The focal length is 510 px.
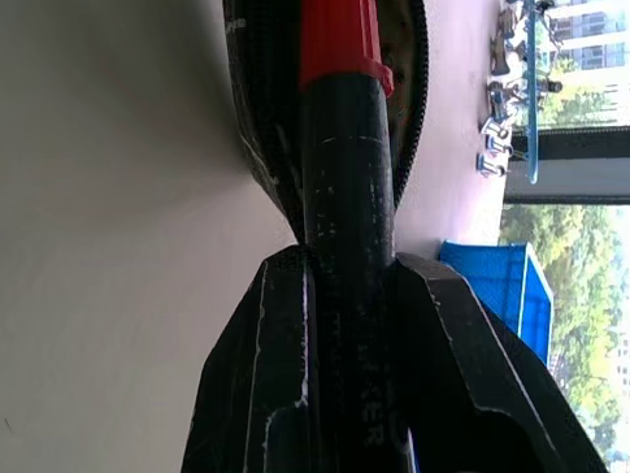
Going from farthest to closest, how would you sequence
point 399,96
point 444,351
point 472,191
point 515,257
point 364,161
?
point 472,191 > point 515,257 > point 399,96 > point 364,161 > point 444,351

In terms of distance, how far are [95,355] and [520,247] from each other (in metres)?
0.39

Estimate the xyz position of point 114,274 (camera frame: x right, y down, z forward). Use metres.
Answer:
(-0.067, 0.013, 0.172)

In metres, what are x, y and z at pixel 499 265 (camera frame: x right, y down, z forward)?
(0.167, 0.026, 0.464)

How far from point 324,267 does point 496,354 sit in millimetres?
33

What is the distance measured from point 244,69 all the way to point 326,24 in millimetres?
27

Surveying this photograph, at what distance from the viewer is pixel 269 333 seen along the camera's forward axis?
68 mm

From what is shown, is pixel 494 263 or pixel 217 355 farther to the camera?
pixel 494 263

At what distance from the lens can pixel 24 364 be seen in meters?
0.15

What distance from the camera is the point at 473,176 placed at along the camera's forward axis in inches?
24.94

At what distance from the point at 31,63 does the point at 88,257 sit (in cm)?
6.1

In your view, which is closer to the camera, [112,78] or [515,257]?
[112,78]

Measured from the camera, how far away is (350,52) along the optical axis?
0.10 metres

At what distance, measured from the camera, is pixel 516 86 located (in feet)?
2.15

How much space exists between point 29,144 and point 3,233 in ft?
0.09

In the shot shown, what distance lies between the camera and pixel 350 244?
88 mm

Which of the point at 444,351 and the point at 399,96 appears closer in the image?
the point at 444,351

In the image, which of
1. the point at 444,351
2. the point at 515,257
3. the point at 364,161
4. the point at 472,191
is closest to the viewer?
the point at 444,351

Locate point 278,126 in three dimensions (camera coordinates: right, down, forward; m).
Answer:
(-0.009, -0.027, 0.123)

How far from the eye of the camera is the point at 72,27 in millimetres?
150

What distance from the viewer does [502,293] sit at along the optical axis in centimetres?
45.4

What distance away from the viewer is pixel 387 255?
0.09 metres
